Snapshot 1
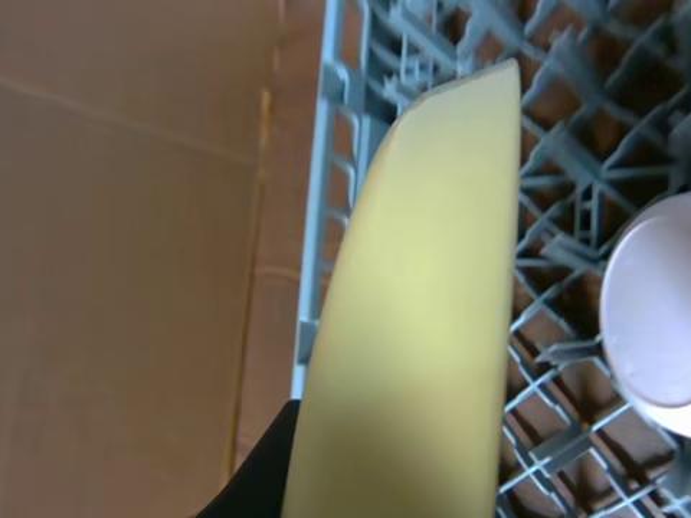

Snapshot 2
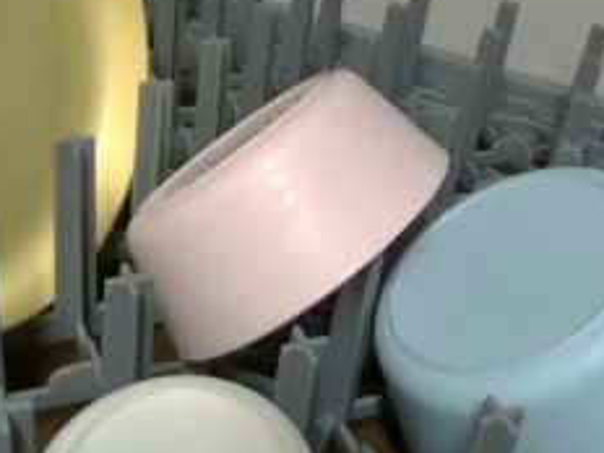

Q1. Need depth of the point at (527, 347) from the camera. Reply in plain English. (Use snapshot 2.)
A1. Along the camera's viewing axis, the point at (527, 347) is 22.7 cm out.

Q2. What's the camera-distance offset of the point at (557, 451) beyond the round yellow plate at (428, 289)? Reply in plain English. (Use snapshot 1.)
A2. Along the depth axis, the point at (557, 451) lies beyond the round yellow plate at (428, 289) by 21.3 cm.

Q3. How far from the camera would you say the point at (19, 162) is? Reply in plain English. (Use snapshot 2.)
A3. Relative to the camera, the point at (19, 162) sits at a depth of 32.8 cm.

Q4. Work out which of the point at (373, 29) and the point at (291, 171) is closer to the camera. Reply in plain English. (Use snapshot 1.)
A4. Between the point at (291, 171) and the point at (373, 29), the nearer to the camera turns out to be the point at (373, 29).

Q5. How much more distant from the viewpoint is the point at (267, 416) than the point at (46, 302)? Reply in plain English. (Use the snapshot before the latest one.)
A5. Along the optical axis, the point at (267, 416) is offset behind the point at (46, 302) by 11.3 cm.

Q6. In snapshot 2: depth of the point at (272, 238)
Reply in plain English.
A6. Measured from the camera, the point at (272, 238) is 25.0 cm away.

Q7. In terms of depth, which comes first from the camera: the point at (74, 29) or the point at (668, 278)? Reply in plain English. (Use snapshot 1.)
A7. Looking at the point at (74, 29) and the point at (668, 278), what sits nearer the lens is the point at (668, 278).

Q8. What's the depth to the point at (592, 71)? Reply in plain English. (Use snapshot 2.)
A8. The range from the camera to the point at (592, 71) is 52.6 cm.

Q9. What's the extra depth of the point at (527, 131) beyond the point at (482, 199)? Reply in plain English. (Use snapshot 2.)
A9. The depth of the point at (527, 131) exceeds that of the point at (482, 199) by 22.5 cm.

